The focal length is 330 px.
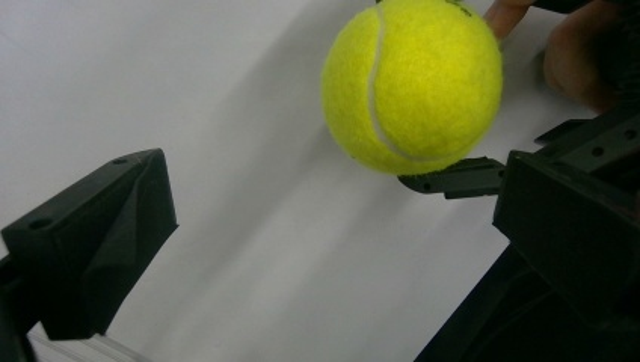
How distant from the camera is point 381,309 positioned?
0.685ft

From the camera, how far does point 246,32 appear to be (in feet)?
0.556

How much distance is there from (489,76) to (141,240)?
10.8 cm

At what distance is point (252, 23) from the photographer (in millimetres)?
169

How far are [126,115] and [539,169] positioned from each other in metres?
0.177

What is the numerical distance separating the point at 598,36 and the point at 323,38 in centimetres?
13.1

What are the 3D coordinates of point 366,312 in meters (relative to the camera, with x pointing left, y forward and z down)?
(-0.029, 0.207, 0.083)

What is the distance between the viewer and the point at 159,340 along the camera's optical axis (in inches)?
7.33

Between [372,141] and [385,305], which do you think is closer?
[372,141]

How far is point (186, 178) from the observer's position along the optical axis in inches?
6.91

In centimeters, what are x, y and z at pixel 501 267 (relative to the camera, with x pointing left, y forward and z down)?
(-12.3, 22.0, 5.8)

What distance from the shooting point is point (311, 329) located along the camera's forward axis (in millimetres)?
202

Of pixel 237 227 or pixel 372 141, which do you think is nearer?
pixel 372 141

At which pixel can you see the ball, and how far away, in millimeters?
(412, 85), 99 millimeters

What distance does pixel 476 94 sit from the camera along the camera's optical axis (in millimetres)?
100

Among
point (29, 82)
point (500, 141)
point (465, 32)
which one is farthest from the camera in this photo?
point (500, 141)

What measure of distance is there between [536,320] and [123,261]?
0.263 meters

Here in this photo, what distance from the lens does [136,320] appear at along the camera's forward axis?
18.2cm
